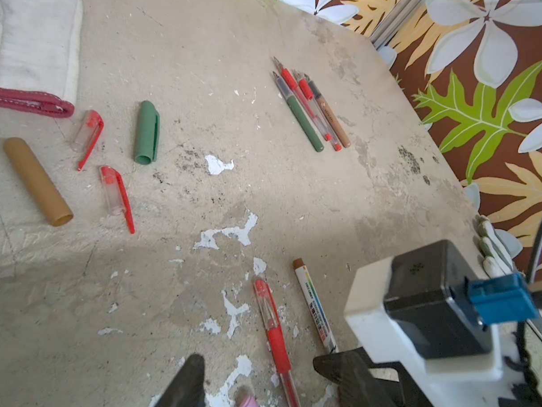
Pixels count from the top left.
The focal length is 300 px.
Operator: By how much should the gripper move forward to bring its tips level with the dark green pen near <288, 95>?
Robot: Around 35.1 centimetres to go.
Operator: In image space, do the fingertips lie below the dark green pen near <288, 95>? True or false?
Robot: True.
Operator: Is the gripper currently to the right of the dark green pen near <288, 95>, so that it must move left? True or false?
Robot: false
